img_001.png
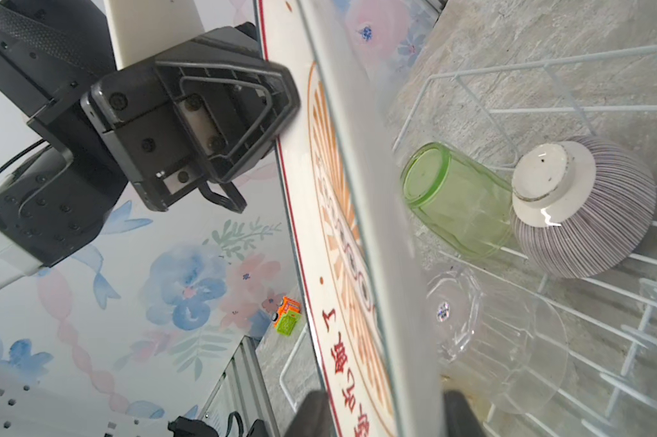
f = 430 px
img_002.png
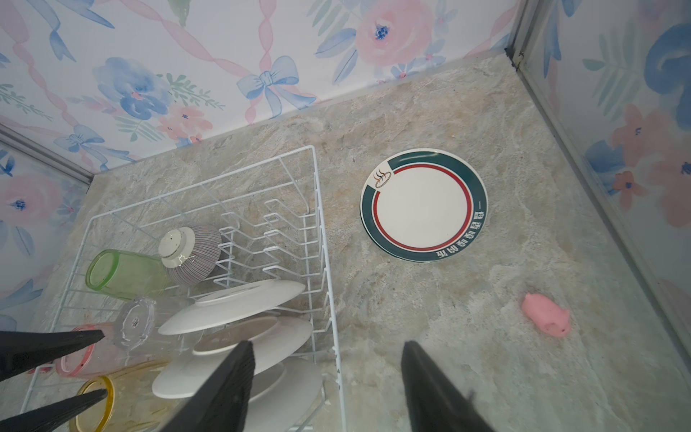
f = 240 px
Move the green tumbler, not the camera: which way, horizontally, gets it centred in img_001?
left

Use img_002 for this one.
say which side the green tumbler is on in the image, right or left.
left

